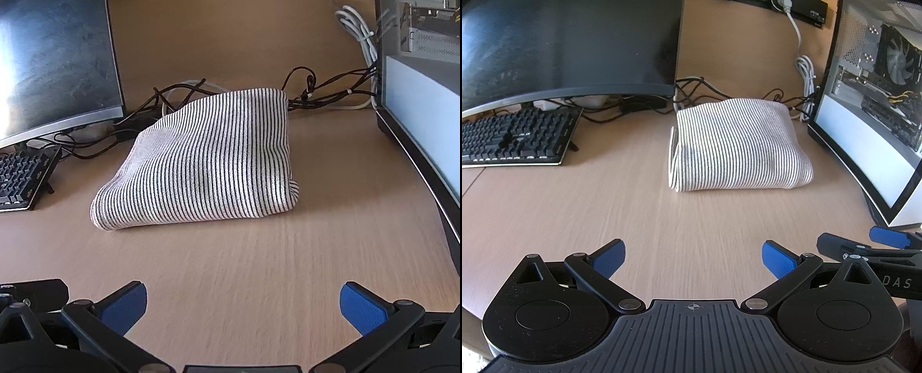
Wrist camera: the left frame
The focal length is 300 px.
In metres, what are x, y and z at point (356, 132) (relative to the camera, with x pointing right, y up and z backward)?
(0.189, 0.085, -0.413)

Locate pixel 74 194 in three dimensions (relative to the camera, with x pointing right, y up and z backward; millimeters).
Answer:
(-225, -7, -388)

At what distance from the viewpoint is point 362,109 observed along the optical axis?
491mm

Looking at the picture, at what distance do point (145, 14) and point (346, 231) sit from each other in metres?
0.502

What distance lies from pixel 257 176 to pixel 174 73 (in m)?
0.368

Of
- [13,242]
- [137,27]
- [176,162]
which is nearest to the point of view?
[176,162]

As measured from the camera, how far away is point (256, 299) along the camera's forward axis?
200 mm

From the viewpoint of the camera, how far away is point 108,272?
0.809 feet

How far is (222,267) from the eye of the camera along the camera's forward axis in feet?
0.765

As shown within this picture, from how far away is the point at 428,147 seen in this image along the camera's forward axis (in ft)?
0.831

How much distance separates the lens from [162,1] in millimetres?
453

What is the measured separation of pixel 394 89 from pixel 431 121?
135 mm

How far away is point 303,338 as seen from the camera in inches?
6.56

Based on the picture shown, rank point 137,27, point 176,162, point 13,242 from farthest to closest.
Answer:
point 137,27 → point 13,242 → point 176,162

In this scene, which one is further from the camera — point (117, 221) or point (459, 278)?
point (117, 221)

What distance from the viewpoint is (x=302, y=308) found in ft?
0.615

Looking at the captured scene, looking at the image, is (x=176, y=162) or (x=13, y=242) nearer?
(x=176, y=162)

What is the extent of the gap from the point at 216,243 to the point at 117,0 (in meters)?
0.505

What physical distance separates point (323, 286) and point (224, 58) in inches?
17.02

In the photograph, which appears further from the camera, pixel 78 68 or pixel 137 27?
pixel 137 27

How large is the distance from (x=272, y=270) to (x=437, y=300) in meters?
0.132

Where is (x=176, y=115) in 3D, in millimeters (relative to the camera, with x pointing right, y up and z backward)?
(-62, 84, -337)

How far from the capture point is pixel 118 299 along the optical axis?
0.325 ft
